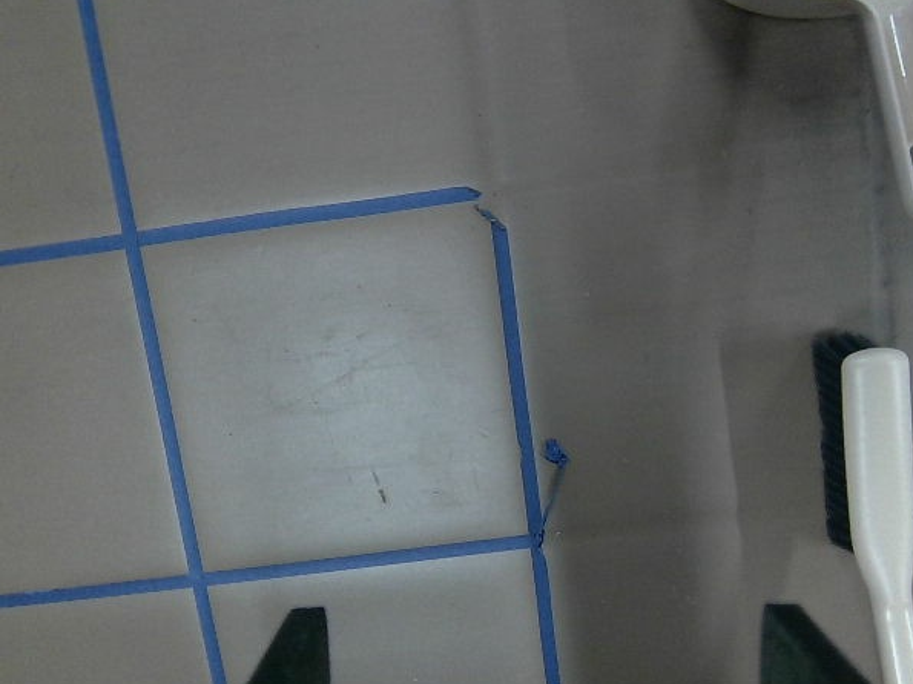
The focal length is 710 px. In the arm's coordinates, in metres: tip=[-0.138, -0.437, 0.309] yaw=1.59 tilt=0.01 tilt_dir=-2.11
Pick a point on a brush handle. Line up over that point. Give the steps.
Brush handle: at (875, 373)
Where the gripper would land: (522, 399)
Gap right in the image ≈ 0.206 m
Gap up in the image ≈ 0.019 m
Image right, in the arm's axes = (cos(yaw), sin(yaw)) = (cos(1.59), sin(1.59)) = (-0.019, 1.000)
Image up, in the arm's axes = (-sin(yaw), cos(yaw)) = (-1.000, -0.019)
Move = gap right × image right + gap up × image up = 0.206 × (-0.019, 1.000) + 0.019 × (-1.000, -0.019) = (-0.023, 0.206) m
New position = tip + move = (-0.138, -0.437) + (-0.023, 0.206) = (-0.161, -0.231) m
Distance to move = √((-0.023)² + 0.206²) = 0.207 m
Lined up before the move (within 0.02 m)? 0.207 ≥ 0.02, so no
